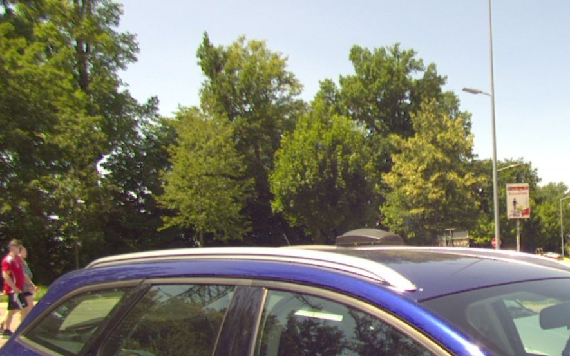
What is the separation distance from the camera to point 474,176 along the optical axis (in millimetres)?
23524

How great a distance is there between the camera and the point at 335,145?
36.8 metres

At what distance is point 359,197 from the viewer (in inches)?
1443

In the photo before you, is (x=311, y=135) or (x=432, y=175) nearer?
(x=432, y=175)

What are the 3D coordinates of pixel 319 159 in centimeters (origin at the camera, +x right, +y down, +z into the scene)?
(193, -94, 3482)

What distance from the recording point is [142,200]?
4262 cm

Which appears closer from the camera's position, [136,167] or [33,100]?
[33,100]

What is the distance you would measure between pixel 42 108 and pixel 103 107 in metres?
7.58

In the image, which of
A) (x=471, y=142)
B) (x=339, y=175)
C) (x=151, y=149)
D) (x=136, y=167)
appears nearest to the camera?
(x=471, y=142)

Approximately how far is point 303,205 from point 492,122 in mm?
12488

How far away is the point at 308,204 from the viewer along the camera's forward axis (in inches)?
1518

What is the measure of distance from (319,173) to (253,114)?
52.2ft

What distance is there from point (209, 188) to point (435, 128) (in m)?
13.9

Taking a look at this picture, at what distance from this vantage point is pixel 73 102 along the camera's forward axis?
3414cm

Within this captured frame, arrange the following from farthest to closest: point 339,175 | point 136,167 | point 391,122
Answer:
point 391,122 > point 136,167 > point 339,175

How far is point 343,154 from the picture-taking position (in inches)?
1404

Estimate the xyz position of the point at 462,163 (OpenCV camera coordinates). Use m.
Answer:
(6.77, -0.60, 23.90)

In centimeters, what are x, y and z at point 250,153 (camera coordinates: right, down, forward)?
(-245, -179, 5233)

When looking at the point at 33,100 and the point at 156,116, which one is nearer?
the point at 33,100

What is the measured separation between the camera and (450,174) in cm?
2283

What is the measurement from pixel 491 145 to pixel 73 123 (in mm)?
18077

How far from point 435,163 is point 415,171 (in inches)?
31.6

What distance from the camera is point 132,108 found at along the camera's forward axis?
151 ft
